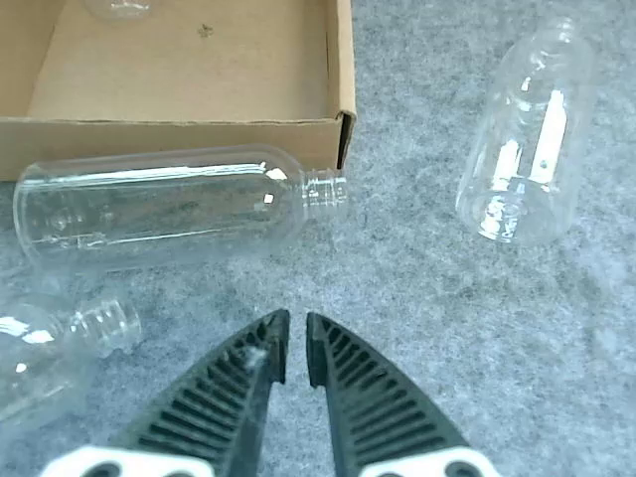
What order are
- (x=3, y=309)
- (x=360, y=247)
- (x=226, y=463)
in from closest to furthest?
(x=226, y=463)
(x=3, y=309)
(x=360, y=247)

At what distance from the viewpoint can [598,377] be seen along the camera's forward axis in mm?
160

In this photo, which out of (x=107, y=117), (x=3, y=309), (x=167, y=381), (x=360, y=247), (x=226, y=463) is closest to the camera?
(x=226, y=463)

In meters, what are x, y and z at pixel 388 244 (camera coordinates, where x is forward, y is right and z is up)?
(0.180, 0.024, -0.002)

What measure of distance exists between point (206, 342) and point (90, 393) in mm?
40

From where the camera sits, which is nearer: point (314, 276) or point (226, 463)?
point (226, 463)

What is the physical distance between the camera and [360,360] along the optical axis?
105 mm

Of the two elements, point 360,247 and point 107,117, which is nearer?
point 360,247

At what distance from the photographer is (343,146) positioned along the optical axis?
173 mm

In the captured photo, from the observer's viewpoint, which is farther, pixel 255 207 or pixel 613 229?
pixel 613 229

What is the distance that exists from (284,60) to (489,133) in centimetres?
10.6

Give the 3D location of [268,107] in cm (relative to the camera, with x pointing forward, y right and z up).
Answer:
(20.9, -2.8, 6.1)

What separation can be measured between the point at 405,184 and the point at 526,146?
0.061 metres

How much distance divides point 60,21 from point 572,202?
26.4cm

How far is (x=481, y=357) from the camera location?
0.531ft

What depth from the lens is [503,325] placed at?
16.7 cm

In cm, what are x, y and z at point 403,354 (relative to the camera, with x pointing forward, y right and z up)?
(16.1, 2.7, -4.1)

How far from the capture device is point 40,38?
21.7 centimetres

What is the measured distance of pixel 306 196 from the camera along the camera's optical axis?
0.534 ft

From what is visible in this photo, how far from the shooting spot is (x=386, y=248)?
17.9 centimetres

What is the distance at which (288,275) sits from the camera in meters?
0.172

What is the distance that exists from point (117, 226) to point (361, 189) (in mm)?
96

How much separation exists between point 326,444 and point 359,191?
9.9cm
